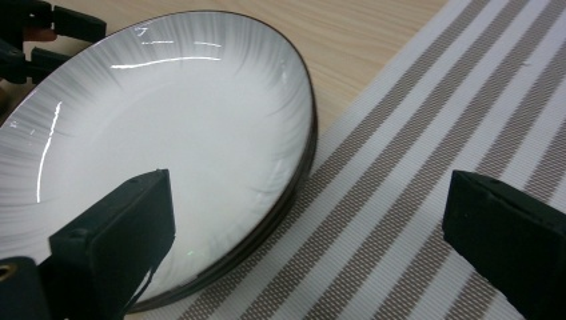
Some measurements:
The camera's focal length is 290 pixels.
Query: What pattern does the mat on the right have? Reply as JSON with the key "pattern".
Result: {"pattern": "stripes"}
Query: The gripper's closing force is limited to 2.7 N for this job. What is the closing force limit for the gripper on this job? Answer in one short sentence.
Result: The closing force limit is 2.7 N.
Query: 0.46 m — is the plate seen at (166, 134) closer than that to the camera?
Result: Yep.
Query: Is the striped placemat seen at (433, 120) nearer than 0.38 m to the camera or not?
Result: Yep.
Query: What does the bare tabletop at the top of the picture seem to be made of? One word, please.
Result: Wood
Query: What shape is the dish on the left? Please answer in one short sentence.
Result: The dish is round.
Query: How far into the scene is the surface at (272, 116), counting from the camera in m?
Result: Approx. 0.181 m.
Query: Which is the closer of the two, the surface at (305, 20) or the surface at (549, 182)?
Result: The surface at (549, 182).
